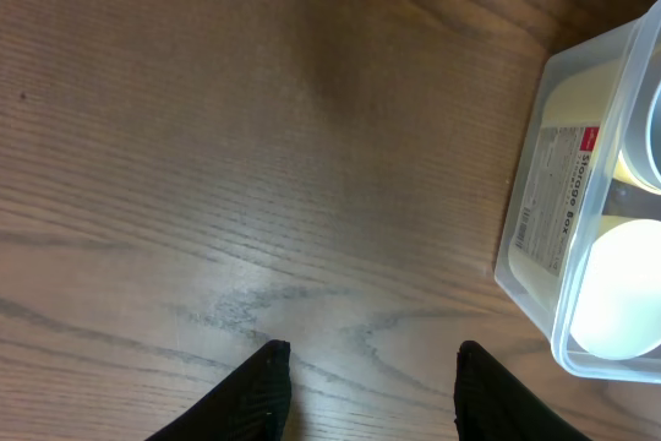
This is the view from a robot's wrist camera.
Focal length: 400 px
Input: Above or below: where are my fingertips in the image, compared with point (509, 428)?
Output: Above
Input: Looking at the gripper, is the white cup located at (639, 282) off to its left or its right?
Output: Right
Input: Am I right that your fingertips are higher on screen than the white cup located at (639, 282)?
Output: No
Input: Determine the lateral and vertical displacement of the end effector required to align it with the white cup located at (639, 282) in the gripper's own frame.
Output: Right 14.4 cm and down 4.5 cm
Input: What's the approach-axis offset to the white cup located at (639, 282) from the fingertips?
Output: 10.2 cm
